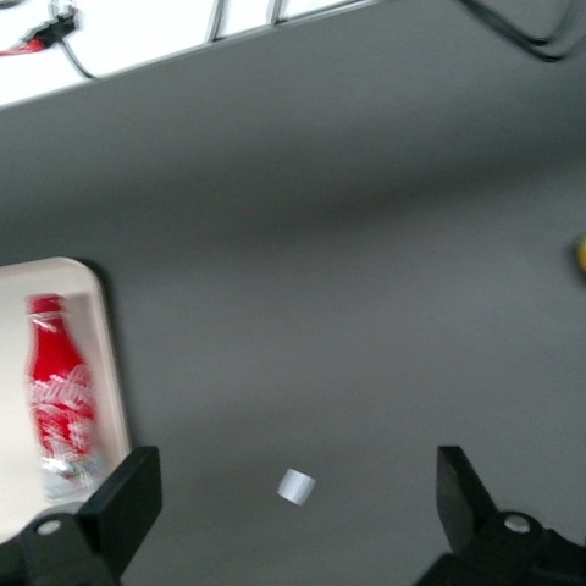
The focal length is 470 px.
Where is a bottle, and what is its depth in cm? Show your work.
Location: (61, 399)
Endpoints: (45, 295), (75, 499)
Size in the image = √((75 - 45)² + (499 - 295)²) = 206 px
Real size ≈ 19.6 cm
Depth = focal length × real size / size in the image = 470 × 19.6 / 206 = 44.7 cm
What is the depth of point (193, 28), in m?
0.459
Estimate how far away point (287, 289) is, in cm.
45.5
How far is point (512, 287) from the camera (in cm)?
44.7
